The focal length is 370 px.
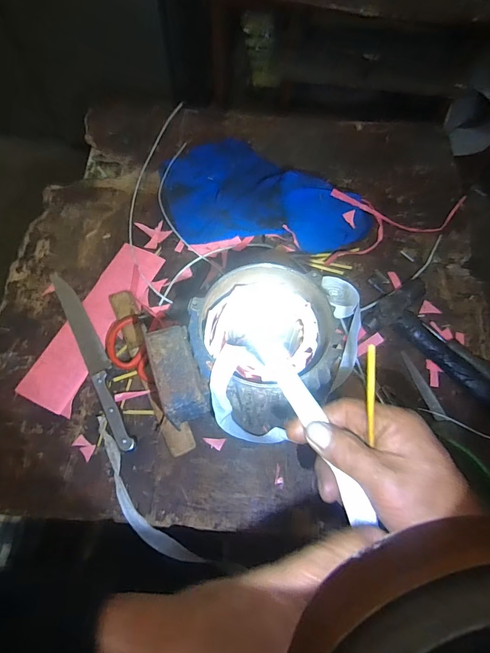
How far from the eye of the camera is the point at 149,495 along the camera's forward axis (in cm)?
45.7

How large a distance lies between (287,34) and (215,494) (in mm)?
1383

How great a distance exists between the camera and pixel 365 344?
54.9 centimetres

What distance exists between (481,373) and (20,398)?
61.3 centimetres

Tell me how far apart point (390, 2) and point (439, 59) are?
0.224 m

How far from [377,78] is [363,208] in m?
0.891

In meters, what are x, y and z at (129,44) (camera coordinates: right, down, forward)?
(-0.370, -0.902, 1.197)

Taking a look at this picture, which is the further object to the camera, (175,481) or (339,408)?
(175,481)

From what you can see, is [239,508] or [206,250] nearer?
[239,508]

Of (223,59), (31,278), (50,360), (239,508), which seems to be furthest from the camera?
(223,59)

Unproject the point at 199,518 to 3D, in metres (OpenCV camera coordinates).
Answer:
(-0.054, 0.230, 0.447)

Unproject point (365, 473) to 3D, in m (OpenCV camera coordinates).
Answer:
(0.079, 0.096, 0.245)

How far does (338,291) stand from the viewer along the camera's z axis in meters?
0.554

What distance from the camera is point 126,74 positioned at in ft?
4.117

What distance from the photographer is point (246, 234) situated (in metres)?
0.613

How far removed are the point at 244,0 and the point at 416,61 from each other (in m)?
0.552

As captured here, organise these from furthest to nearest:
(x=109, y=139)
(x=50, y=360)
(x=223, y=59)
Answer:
(x=223, y=59) → (x=109, y=139) → (x=50, y=360)

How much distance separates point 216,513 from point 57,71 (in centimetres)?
147.1

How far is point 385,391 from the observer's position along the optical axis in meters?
0.498

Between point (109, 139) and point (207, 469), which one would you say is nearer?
point (207, 469)

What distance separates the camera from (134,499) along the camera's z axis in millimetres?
454

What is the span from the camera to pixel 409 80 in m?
1.188

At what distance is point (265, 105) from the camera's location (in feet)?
4.584
